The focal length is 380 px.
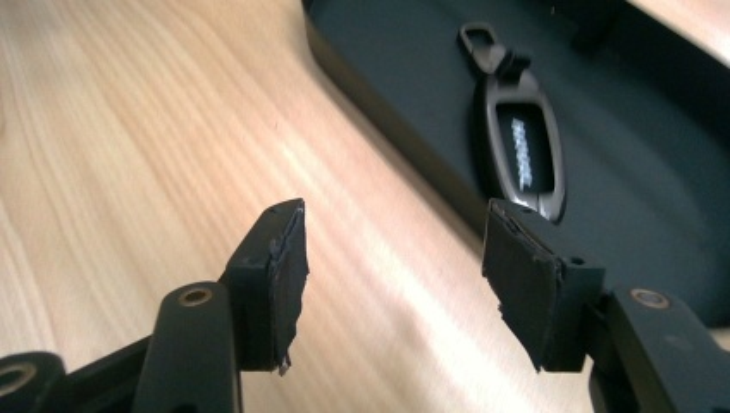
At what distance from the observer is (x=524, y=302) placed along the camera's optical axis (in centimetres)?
8.2

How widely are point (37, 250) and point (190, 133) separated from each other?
9.0cm

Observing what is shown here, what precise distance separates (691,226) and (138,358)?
0.232 metres

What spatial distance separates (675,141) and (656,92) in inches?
1.33

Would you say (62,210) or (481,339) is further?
(62,210)

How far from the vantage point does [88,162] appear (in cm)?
19.6

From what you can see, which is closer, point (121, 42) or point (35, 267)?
point (35, 267)

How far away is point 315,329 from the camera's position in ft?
0.534

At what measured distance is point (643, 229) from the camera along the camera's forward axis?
18.2 cm

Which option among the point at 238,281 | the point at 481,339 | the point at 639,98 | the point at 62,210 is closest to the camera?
the point at 238,281

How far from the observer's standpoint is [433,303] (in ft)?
0.551

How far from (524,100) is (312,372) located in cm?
16.7

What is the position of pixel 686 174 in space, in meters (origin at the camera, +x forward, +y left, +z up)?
(0.195, -0.169, 0.016)

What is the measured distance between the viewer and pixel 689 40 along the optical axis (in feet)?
0.638

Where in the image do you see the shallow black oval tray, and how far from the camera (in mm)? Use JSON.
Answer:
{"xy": [653, 172], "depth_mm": 195}

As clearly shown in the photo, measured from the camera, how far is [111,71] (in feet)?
0.728

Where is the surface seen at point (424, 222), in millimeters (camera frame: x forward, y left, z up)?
(184, -29, -8)

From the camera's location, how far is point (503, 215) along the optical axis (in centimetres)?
9.2
